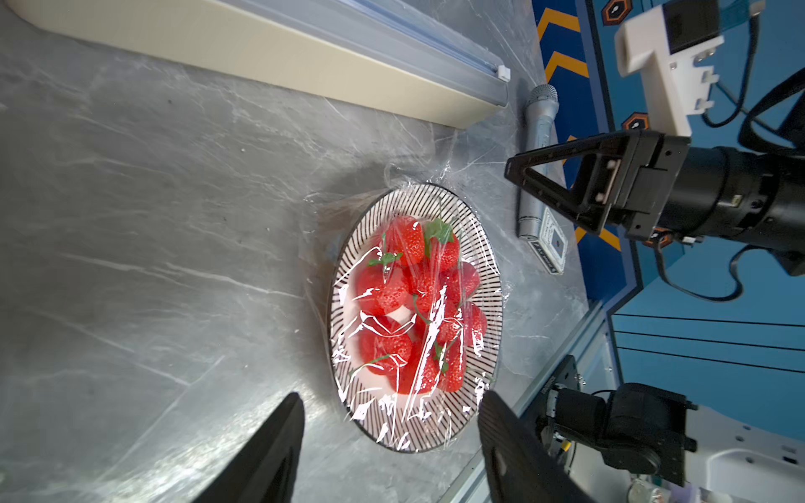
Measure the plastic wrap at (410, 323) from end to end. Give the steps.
True span ≈ 19.0 cm
Edge pixels: (387, 190), (433, 448)
Apparent span = √((433 - 387)² + (448 - 190)²) = 262 px
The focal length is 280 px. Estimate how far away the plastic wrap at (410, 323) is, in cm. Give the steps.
Distance = focal length · true span / apparent span = 280 · 19.0 / 262 = 20.3 cm
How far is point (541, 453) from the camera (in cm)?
6.8
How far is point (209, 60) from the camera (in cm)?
16.9
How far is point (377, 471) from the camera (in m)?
0.229
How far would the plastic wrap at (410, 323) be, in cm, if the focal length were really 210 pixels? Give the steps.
Distance = focal length · true span / apparent span = 210 · 19.0 / 262 = 15.2 cm
